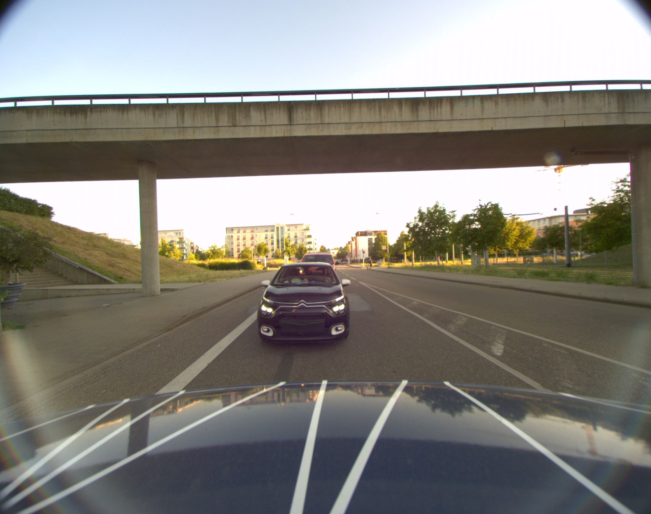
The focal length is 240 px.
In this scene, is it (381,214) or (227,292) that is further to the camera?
(381,214)

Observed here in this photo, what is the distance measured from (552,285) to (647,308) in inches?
203

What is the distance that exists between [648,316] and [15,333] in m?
15.4

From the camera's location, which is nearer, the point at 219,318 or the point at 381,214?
the point at 219,318

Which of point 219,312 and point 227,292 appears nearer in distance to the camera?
point 219,312

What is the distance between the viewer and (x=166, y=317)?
6.63 meters

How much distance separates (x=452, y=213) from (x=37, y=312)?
106 feet

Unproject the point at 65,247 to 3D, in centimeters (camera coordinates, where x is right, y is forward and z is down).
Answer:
(-1814, 1656, -64)

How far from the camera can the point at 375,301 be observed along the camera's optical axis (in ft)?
29.1

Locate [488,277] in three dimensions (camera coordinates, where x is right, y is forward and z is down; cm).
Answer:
(1147, 1658, 142)

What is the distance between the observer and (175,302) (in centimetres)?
890

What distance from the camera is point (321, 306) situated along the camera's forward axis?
398cm

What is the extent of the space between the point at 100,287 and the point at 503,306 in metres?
19.7

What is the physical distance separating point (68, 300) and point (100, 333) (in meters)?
8.25

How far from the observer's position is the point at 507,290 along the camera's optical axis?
11344mm

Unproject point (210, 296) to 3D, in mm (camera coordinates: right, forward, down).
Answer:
(-4918, 10169, 1712)

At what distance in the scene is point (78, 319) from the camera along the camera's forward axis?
258 inches

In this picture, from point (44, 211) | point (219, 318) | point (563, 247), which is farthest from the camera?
point (563, 247)

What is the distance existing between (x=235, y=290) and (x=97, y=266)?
462 inches

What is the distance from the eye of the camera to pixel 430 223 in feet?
89.5

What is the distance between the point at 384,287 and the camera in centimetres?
1330

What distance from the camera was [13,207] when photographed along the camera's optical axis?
1793cm

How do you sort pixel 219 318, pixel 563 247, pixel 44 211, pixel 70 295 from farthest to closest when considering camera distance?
pixel 563 247 → pixel 44 211 → pixel 70 295 → pixel 219 318
